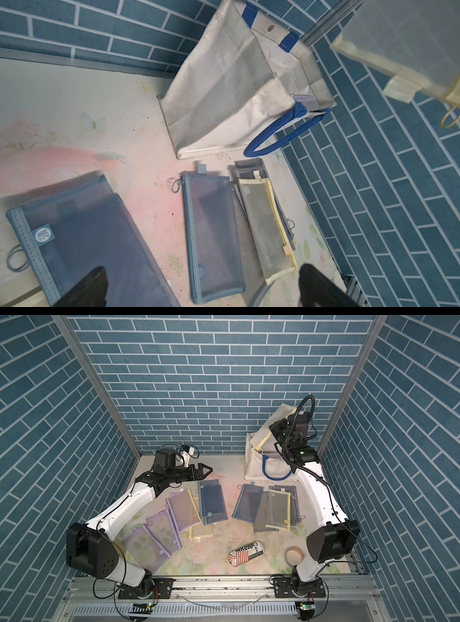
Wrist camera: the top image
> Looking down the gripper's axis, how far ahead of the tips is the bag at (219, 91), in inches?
~11.7 in.
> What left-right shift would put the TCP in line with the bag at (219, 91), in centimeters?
Right: 3.0 cm.
